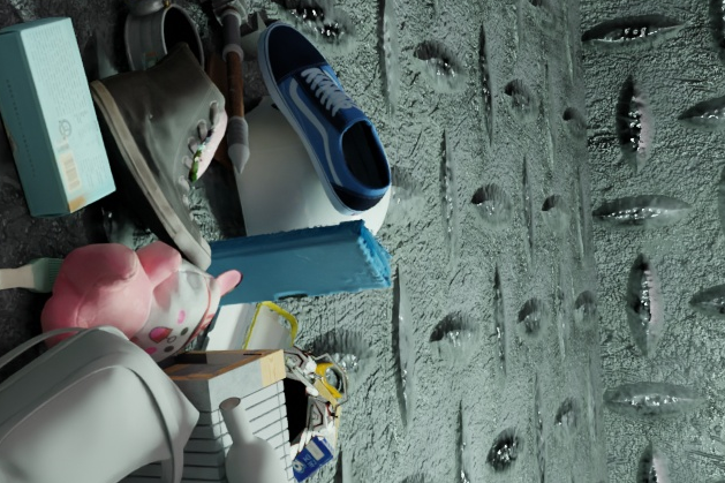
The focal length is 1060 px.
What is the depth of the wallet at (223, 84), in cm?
127.2
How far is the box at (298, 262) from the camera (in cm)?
116.4
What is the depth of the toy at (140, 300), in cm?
103.4
